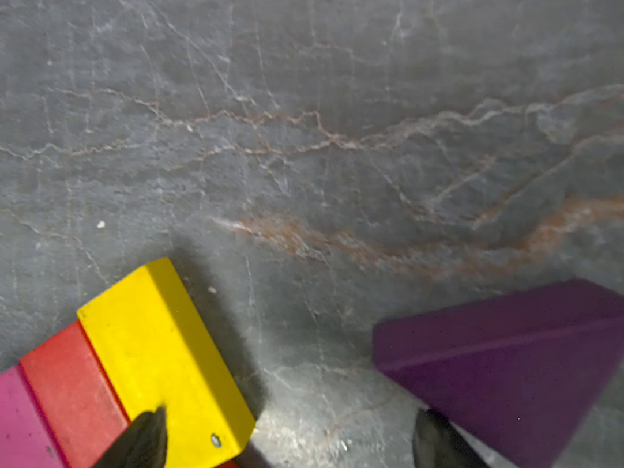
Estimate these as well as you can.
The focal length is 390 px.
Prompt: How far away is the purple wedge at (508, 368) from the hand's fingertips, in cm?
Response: Estimated at 5.1 cm.

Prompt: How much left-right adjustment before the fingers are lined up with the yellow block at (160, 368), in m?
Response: Looks like 0.041 m left.

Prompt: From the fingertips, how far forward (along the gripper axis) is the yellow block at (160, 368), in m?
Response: Something like 0.024 m.

